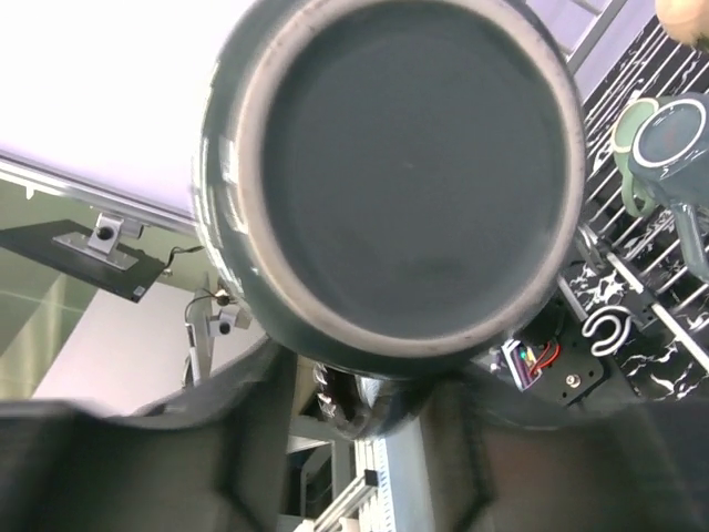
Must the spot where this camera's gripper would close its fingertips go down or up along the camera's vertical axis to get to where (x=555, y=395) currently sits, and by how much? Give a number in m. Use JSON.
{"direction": "down", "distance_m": 0.121}

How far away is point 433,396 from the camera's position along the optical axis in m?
0.081

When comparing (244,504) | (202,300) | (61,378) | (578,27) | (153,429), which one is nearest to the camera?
(153,429)

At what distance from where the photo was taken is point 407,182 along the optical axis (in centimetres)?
7.6

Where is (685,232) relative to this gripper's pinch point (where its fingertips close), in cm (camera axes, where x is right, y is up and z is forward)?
(22.8, 4.6, 14.8)

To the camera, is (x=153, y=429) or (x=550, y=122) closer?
(x=153, y=429)

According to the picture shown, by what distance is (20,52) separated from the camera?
0.583m

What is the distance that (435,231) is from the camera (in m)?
0.079

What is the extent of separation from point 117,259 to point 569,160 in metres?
0.795

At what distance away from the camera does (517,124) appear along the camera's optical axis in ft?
0.265

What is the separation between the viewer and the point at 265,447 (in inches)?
2.97

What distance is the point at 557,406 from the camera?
47.8 cm

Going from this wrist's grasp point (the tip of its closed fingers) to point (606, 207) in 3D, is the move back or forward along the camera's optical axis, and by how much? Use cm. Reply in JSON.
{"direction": "forward", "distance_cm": 35.7}

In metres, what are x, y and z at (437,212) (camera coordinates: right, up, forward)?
(0.014, 0.011, 0.078)

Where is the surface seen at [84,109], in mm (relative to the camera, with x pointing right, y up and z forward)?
(-409, 241, 640)

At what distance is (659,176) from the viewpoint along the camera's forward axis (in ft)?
0.927

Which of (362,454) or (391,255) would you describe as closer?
(391,255)

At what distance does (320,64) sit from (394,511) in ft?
2.556

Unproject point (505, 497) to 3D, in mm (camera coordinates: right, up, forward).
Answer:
(17, -26, 50)

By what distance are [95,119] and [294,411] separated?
719 millimetres

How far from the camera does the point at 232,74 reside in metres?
0.071

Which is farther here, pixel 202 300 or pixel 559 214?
pixel 202 300

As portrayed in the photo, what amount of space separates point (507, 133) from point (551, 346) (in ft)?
1.610

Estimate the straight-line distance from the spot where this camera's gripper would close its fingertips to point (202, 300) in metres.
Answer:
0.790

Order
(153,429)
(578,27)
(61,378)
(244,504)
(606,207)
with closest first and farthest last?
(153,429)
(244,504)
(606,207)
(578,27)
(61,378)

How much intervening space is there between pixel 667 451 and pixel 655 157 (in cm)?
32.4

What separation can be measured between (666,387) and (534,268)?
1.307ft
